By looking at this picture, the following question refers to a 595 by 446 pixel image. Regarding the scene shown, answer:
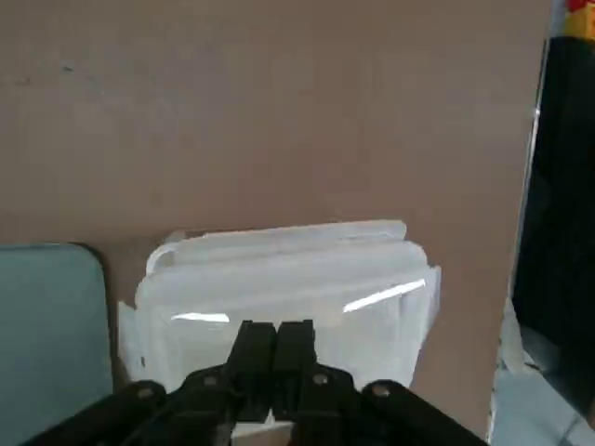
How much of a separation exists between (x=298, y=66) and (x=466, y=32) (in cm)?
21.7

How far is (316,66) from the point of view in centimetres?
38.5

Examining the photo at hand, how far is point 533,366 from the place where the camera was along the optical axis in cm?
80.8

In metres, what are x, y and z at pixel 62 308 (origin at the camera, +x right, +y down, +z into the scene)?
(-0.230, 0.079, 0.345)

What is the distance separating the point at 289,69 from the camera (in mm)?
377

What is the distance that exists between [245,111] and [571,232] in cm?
66.3

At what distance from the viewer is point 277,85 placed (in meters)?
0.377

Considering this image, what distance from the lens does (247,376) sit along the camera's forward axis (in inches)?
4.25

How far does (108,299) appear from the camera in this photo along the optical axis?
0.361 metres

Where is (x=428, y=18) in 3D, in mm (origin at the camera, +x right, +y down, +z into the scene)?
(148, -242, 413)

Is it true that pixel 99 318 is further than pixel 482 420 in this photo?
No

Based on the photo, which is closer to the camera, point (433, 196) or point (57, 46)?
point (57, 46)

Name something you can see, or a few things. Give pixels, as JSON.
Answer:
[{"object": "lid", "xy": [279, 279]}]

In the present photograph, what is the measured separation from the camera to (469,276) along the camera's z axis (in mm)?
493

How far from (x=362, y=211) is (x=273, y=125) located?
0.143m

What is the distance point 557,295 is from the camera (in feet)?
2.311

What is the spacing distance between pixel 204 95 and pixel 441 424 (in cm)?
35.1

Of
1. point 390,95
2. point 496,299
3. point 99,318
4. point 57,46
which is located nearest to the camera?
point 57,46
